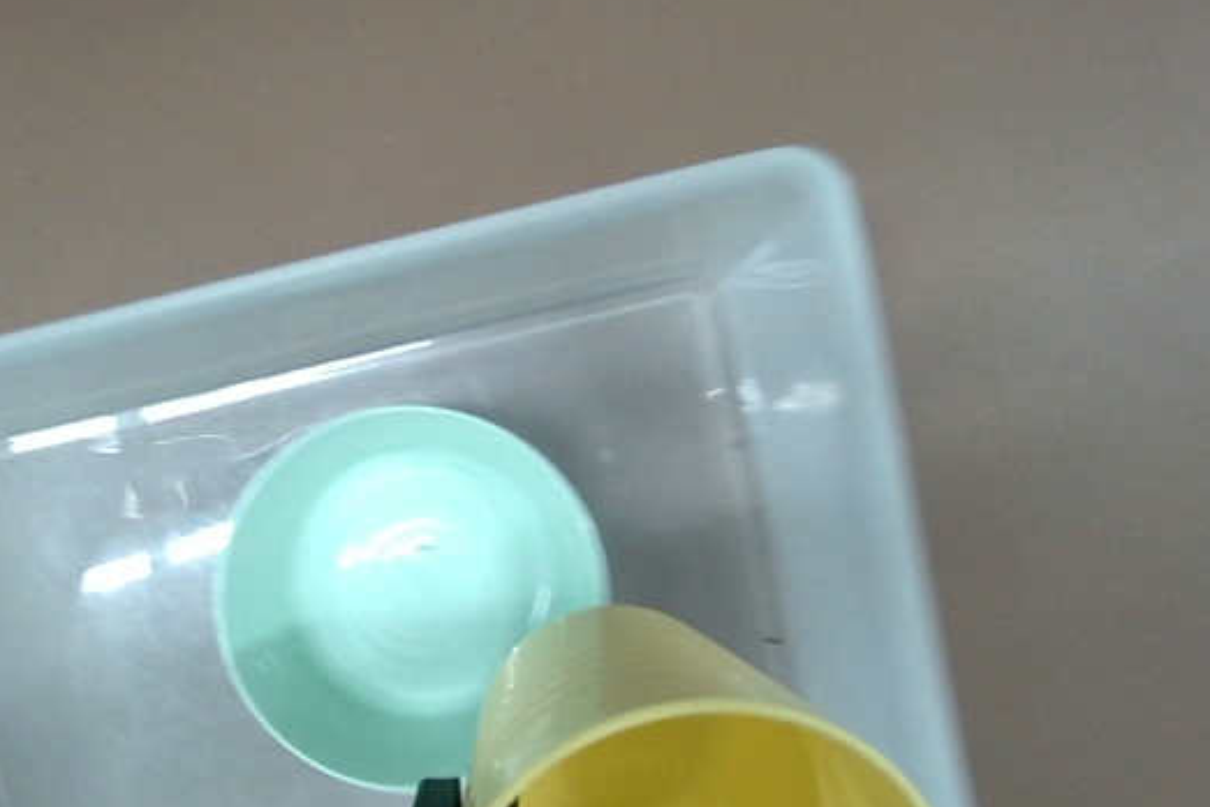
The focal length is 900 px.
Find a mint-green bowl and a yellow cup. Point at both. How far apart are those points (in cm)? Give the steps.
Mint-green bowl: pixel (408, 539), depth ≈ 31.9 cm
Yellow cup: pixel (669, 773), depth ≈ 21.3 cm
Offset in the image plane ≈ 9.3 cm
Depth offset = 31.9 - 21.3 = 10.6 cm
Distance = √(offset in the image plane² + depth offset²) = √(9.3² + 10.6²) = 14.1 cm
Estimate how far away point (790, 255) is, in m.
0.25
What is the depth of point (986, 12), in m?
0.31
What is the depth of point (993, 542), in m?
0.32
